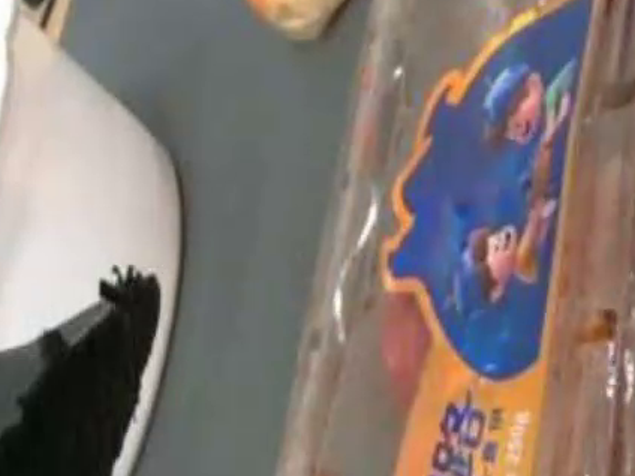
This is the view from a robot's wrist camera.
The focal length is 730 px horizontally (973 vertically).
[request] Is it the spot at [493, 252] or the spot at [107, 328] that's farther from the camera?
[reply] the spot at [493, 252]
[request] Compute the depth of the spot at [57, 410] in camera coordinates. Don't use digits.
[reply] four inches
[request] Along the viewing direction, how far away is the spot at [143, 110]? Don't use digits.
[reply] seventeen inches
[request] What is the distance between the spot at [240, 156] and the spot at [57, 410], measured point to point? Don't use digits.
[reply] nine inches
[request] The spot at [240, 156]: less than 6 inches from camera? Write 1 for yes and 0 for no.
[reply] 0
